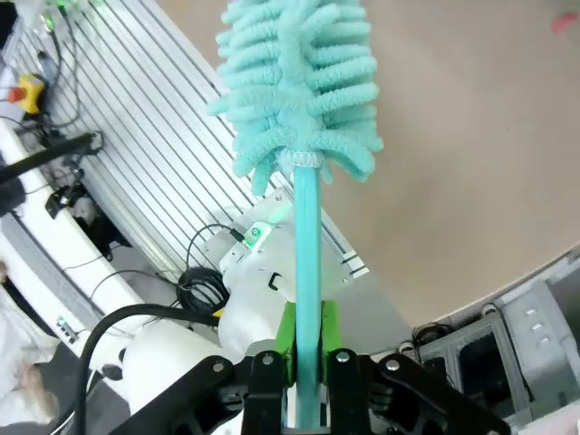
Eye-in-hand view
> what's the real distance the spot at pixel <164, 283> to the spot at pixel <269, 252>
37.5 centimetres
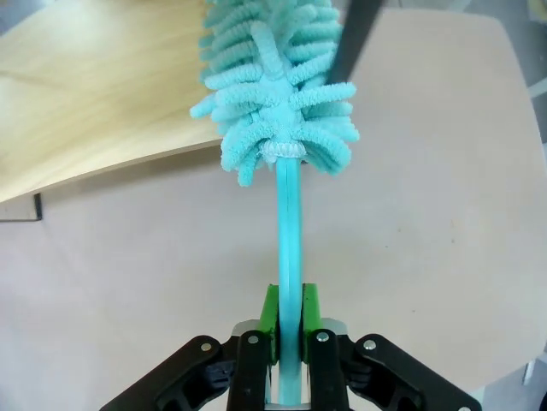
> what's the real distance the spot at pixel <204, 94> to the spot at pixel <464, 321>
42.8 centimetres
